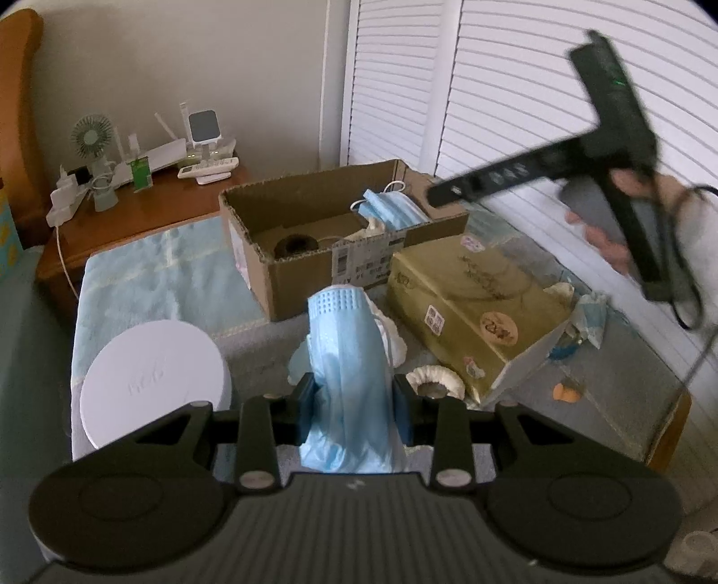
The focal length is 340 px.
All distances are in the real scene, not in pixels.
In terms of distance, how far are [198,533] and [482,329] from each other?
0.21 metres

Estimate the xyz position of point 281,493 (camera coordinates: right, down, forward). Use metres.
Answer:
(-0.014, 0.036, 0.055)

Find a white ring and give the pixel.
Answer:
(438, 380)

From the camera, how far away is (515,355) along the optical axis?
0.658 ft

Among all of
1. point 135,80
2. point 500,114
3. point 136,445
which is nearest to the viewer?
point 136,445

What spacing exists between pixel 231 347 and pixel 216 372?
0.329 ft

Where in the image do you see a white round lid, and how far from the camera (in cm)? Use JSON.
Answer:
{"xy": [155, 373], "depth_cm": 16.2}

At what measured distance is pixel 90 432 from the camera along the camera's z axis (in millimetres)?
128

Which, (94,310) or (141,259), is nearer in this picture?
(94,310)

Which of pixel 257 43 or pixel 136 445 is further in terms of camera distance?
pixel 257 43

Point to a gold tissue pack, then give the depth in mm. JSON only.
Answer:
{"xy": [476, 310], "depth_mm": 227}

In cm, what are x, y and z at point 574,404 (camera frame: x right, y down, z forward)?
(19.0, 9.0, 23.7)

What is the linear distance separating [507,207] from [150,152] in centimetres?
80.9

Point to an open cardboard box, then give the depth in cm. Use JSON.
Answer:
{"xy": [359, 265], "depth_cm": 29.2}

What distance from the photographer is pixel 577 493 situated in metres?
0.05

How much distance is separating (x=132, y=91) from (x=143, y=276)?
0.66 m

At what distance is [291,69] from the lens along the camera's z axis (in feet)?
2.50

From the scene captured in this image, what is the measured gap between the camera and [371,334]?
0.467 ft

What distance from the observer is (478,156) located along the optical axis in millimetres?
487

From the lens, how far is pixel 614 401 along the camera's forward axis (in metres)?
0.24

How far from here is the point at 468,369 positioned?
232mm

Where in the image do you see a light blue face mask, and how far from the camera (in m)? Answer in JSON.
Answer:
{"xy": [348, 360], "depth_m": 0.135}
